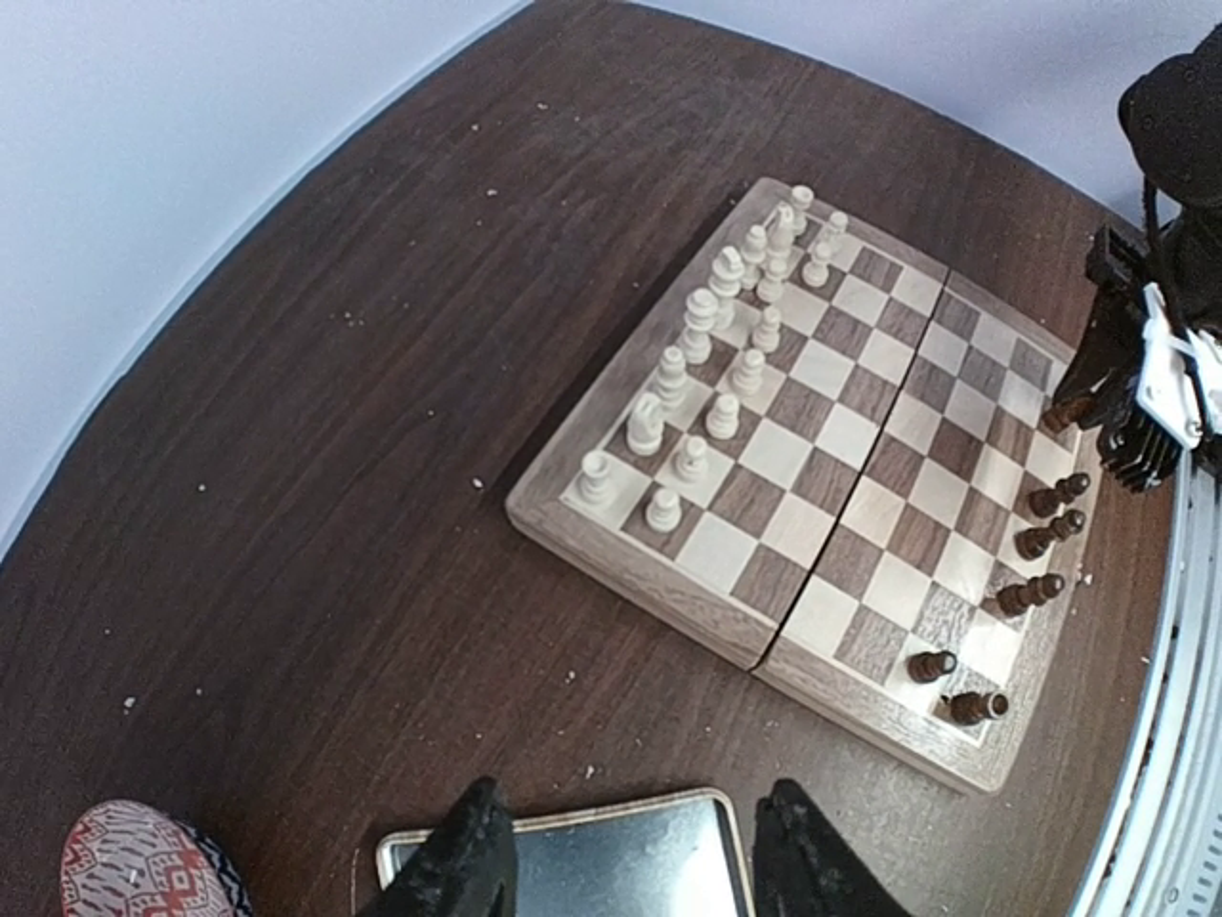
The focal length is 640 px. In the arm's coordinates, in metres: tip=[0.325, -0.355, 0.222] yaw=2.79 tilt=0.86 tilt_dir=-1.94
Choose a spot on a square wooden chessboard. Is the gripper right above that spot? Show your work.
Square wooden chessboard: at (842, 543)
Where the gripper would land: (629, 776)
Gap right in the image ≈ 0.104 m
Gap up in the image ≈ 0.108 m
Image right, in the arm's axes = (cos(yaw), sin(yaw)) = (cos(2.79), sin(2.79)) = (-0.939, 0.344)
Image up, in the arm's axes = (-sin(yaw), cos(yaw)) = (-0.344, -0.939)
Move = gap right · image right + gap up · image up = 0.104 · (-0.939, 0.344) + 0.108 · (-0.344, -0.939) = (-0.135, -0.066) m
Goal = tip + move = (0.325, -0.355) + (-0.135, -0.066) = (0.190, -0.421) m
Length of the move = √((-0.135)² + (-0.066)²) = 0.150 m
Lined up (within 0.02 m)? 0.150 ≥ 0.02, so no
